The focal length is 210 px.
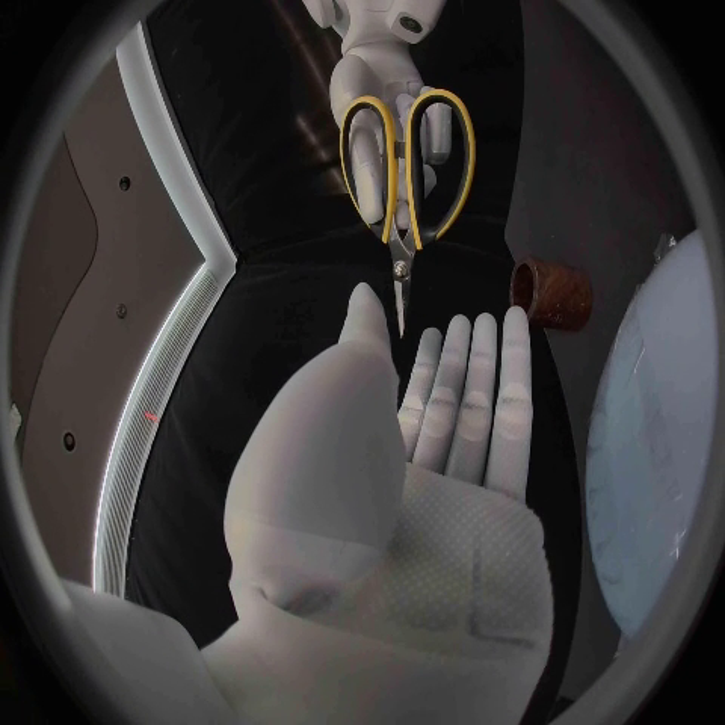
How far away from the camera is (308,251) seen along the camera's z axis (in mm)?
1108

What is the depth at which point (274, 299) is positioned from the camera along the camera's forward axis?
1.041 meters

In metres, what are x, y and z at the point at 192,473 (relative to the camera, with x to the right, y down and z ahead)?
(-0.761, 0.393, 0.674)

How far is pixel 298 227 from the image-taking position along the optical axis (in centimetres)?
109.5

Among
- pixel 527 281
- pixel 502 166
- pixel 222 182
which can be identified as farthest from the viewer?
pixel 222 182

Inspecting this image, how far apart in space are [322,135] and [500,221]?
92.3 centimetres

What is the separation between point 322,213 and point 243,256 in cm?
75.3

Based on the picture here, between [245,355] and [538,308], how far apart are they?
1076 millimetres

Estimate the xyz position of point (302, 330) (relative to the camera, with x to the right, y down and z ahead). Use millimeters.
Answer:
(-273, -118, 889)

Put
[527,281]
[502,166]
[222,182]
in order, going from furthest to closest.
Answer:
1. [222,182]
2. [502,166]
3. [527,281]

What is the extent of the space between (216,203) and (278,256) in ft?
1.916

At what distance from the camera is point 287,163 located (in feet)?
2.738

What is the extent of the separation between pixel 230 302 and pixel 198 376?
448mm

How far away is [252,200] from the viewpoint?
998 millimetres

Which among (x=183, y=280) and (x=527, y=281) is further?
(x=183, y=280)

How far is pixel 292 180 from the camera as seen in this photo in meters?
0.897

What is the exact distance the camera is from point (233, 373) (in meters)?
0.878

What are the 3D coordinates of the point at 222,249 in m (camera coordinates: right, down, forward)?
(-1.023, -0.657, 1.198)

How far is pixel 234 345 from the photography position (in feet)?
3.171

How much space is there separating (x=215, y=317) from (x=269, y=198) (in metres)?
0.705

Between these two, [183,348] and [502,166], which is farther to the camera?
[183,348]

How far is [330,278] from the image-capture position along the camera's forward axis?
3.256ft

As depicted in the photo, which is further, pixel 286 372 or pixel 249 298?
pixel 249 298
